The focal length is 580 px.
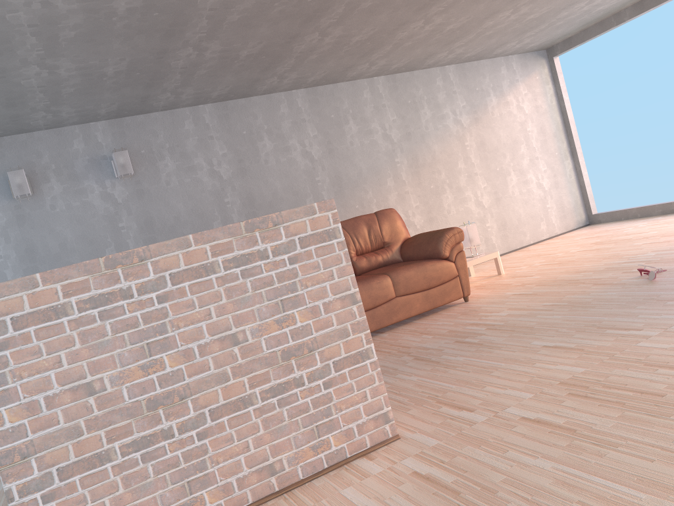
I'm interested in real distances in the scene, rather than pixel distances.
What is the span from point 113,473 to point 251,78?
421cm

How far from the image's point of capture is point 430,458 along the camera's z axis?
221 centimetres

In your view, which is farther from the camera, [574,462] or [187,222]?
[187,222]

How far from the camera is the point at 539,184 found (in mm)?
7739

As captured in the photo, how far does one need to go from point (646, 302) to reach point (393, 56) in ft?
12.2

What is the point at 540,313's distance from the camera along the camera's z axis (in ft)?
12.9

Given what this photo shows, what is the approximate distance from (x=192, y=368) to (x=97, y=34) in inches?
98.3

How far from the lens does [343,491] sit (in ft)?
7.02

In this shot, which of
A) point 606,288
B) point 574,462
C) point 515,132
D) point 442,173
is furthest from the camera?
point 515,132

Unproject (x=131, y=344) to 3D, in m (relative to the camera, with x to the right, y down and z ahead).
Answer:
(-0.73, 0.33, 2.07)

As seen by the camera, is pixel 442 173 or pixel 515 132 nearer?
pixel 442 173

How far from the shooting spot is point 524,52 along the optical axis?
7728 millimetres

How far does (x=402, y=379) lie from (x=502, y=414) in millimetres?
932

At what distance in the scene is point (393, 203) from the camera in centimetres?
679

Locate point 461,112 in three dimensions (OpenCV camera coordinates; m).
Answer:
(1.55, -1.75, 7.28)

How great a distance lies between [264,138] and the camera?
20.3 feet

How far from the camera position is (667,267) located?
4.27 metres

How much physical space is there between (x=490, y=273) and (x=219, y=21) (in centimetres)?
378

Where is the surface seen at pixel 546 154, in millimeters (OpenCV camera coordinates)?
(2812, -1320, 7828)

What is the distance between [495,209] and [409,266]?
3.00 m

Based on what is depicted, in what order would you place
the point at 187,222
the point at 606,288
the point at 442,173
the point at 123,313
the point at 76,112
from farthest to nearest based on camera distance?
the point at 442,173
the point at 187,222
the point at 76,112
the point at 606,288
the point at 123,313

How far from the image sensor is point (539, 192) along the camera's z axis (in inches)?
304

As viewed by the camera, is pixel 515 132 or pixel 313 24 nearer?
pixel 313 24
